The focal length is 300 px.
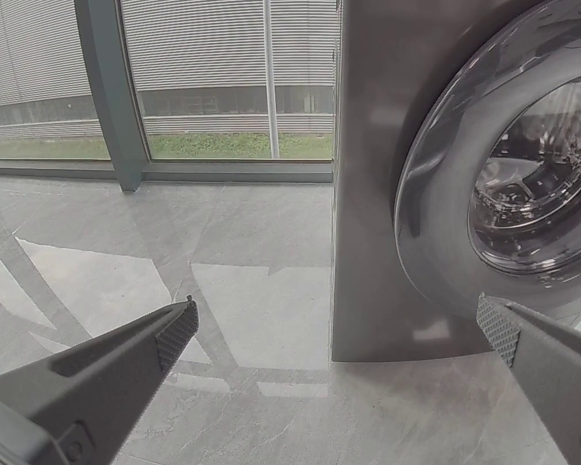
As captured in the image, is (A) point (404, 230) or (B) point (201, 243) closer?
(A) point (404, 230)

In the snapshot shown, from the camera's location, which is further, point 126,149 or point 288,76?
point 126,149

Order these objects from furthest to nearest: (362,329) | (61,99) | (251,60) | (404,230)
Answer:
1. (61,99)
2. (251,60)
3. (362,329)
4. (404,230)

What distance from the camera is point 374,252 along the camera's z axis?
382 millimetres

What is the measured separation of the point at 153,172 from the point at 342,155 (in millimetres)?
1096

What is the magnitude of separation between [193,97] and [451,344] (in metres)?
1.101

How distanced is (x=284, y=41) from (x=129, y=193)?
33.28 inches

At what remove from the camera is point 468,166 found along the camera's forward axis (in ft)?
0.838

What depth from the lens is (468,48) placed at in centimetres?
20.1

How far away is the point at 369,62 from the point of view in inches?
8.83

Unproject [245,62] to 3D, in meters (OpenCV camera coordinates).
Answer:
(-0.170, -0.568, 0.914)

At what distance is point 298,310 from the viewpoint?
74.5cm

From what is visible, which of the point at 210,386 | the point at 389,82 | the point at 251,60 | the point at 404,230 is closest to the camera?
the point at 389,82

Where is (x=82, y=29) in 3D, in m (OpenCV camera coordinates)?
(-0.715, -0.604, 0.732)

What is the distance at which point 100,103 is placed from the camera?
910 mm

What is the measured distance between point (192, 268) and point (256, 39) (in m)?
0.747

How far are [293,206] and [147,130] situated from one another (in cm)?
68.6

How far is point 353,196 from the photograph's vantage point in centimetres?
32.6

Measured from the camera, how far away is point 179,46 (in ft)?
2.923

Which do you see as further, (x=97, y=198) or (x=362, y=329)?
(x=97, y=198)

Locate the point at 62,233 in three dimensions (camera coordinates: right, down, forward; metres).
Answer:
(-0.825, 0.047, 0.974)

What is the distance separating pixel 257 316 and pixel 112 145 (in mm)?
825

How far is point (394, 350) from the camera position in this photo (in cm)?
57.1
